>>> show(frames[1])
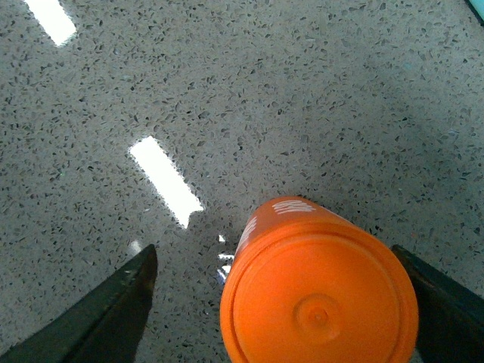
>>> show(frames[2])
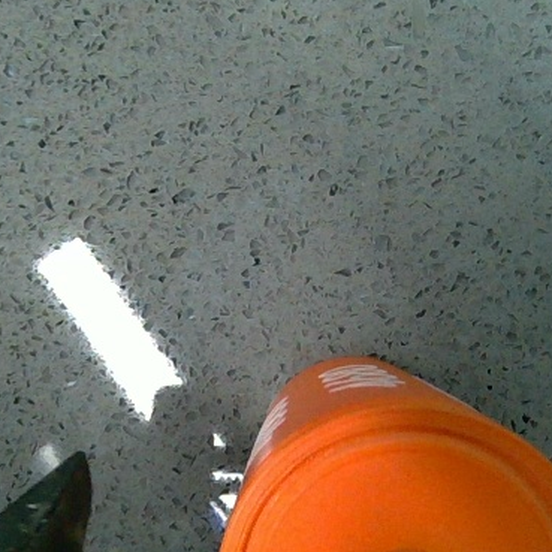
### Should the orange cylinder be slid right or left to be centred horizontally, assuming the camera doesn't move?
left

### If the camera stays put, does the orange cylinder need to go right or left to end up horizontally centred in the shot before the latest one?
left

